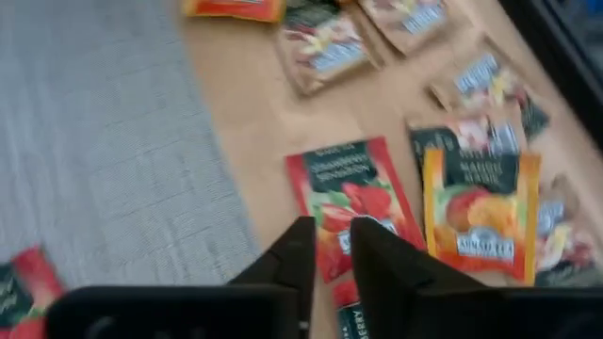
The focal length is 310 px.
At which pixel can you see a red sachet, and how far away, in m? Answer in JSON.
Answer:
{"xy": [353, 199], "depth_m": 0.181}

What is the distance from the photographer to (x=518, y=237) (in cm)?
17.5

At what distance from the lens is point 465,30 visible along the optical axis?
22.6 centimetres

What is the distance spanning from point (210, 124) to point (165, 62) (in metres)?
0.05

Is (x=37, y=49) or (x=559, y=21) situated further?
(x=559, y=21)

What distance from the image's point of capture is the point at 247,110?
7.59 inches

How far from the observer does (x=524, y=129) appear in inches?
8.14

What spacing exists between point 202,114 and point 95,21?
9.8cm

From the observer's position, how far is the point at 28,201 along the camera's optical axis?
162 mm

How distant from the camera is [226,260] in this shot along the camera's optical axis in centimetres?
16.6

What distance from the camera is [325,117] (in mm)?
198

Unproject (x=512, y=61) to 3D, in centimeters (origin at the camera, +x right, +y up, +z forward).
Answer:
(14.9, 7.8, 21.5)

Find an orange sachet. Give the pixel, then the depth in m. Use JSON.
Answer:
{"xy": [480, 212], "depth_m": 0.180}

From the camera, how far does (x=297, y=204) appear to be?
0.18m

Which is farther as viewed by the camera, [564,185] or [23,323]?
[564,185]

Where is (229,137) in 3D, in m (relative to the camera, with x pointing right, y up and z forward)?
(-0.044, 0.021, 0.186)

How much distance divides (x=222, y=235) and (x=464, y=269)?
138 mm

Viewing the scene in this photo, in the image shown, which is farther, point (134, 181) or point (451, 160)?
point (451, 160)

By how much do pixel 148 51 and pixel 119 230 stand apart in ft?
0.38
